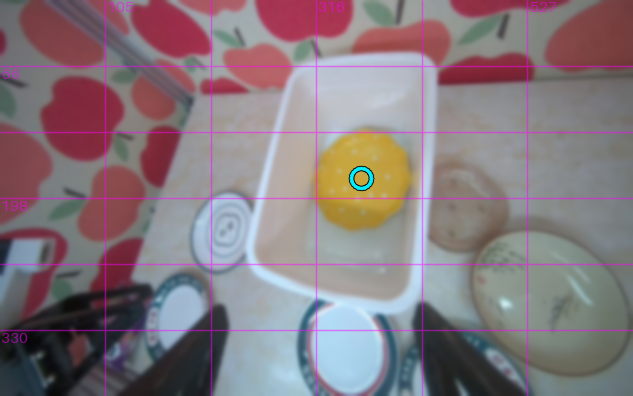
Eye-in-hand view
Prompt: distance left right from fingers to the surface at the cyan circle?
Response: From here, 8.8 centimeters to the right.

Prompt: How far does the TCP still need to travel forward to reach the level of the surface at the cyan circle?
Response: 34.7 centimeters or so.

